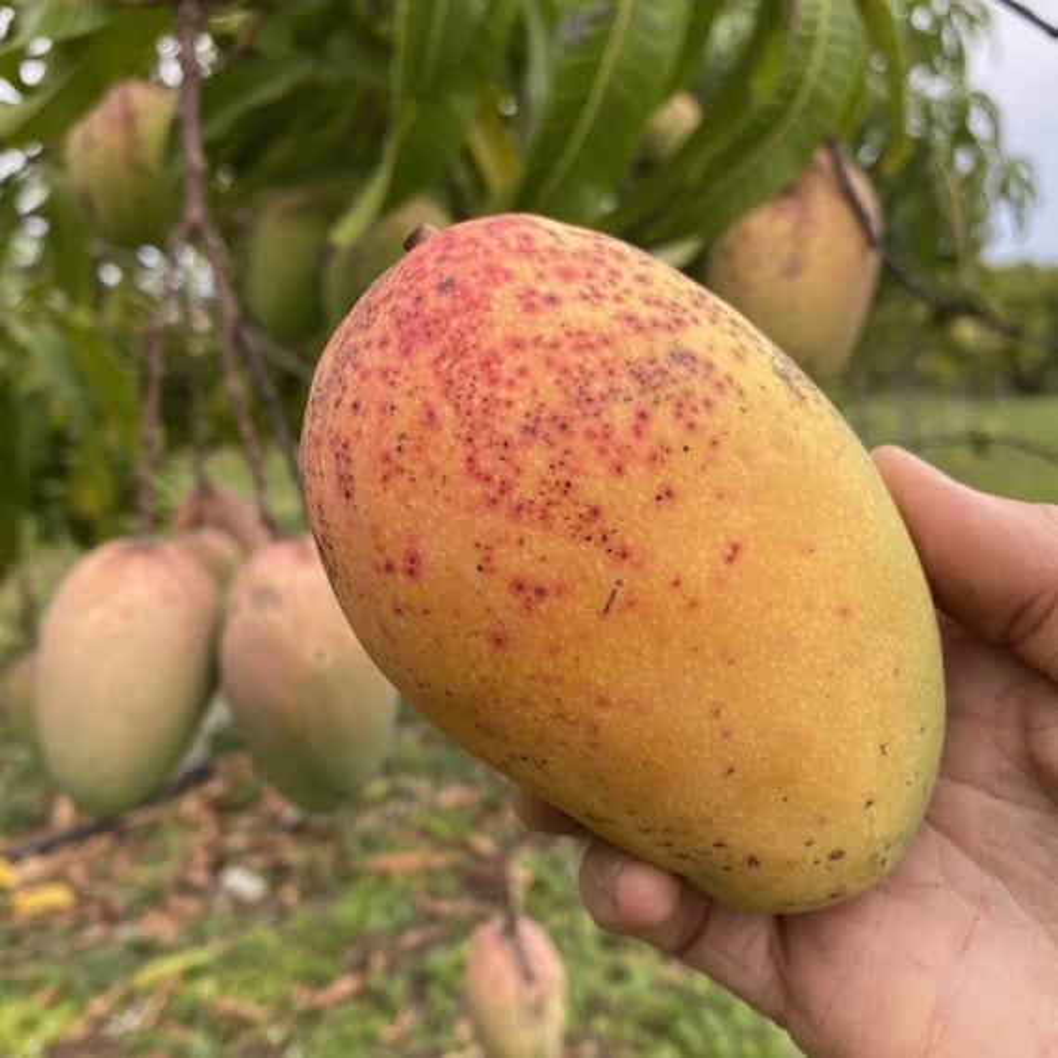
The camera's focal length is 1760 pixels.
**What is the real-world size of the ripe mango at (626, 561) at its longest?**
12.5 cm.

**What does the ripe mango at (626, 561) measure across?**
8.2 cm.

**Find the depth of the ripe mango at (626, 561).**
27.7 cm.

